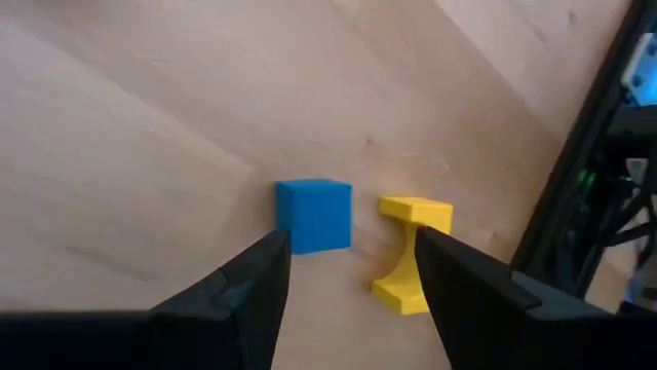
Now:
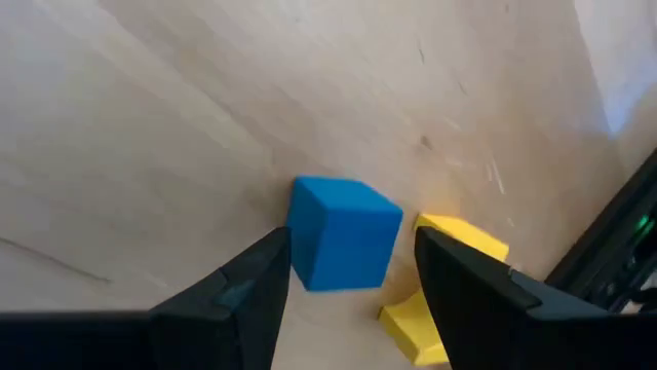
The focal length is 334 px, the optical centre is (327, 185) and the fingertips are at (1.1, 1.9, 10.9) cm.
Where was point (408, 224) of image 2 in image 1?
[373, 206]
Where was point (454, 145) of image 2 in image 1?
[396, 142]
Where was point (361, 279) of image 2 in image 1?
[335, 239]
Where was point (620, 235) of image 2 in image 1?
[567, 189]
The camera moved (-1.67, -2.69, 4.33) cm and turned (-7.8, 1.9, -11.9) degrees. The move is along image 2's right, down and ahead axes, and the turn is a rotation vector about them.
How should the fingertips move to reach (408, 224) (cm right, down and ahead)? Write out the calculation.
Match in image 1: (373, 206)
Lens distortion: small
With the camera's turn undone = (373, 206) rotated by (7.8, -1.9, 11.9) degrees = (361, 169)
Disparity in y = 169 − 224 = -55 px
Pixels from centre = 169 − 185 = -16 px
Depth = (focal length × move down − pixels from centre × move ahead) ÷ disparity = (334 × (-2.69) − (-16) × 4.33) ÷ (-55) = (-898.46 − (-69.28)) ÷ (-55) = -829.18 ÷ (-55) = 15.1 cm
Right of the camera = (x − centre x) × depth ÷ focal length = (408 − 327) × 15.1 ÷ 334 = 3.7 cm
Down from the camera = (y − centre y) × depth ÷ focal length = (224 − 185) × 15.1 ÷ 334 = 1.8 cm
Offset = (right, down, depth) − fingertips = (3.7, 1.8, 15.1) − (1.1, 1.9, 10.9) = (2.6, -0.1, 4.2) cm
Would closing now pinch that exact spot? no
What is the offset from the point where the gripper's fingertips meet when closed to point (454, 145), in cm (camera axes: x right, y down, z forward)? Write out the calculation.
Match in image 1: (396, 142)
Lens distortion: small
With the camera's turn undone = (396, 142) rotated by (7.8, -1.9, 11.9) degrees = (398, 110)
Disparity in x = 398 − 454 = -56 px
Pixels from centre = 398 − 327 = 71 px
Depth = (focal length × move right − pixels from centre × move ahead) ÷ disparity = (334 × (-1.67) − 71 × 4.33) ÷ (-56) = (-557.78 − 307.43) ÷ (-56) = -865.21 ÷ (-56) = 15.5 cm
Right of the camera = (x − centre x) × depth ÷ focal length = (454 − 327) × 15.5 ÷ 334 = 5.9 cm
Down from the camera = (y − centre y) × depth ÷ focal length = (145 − 185) × 15.5 ÷ 334 = -1.9 cm
Offset = (right, down, depth) − fingertips = (5.9, -1.9, 15.5) − (1.1, 1.9, 10.9) = (4.8, -3.8, 4.6) cm
Would closing now pinch that exact spot? no
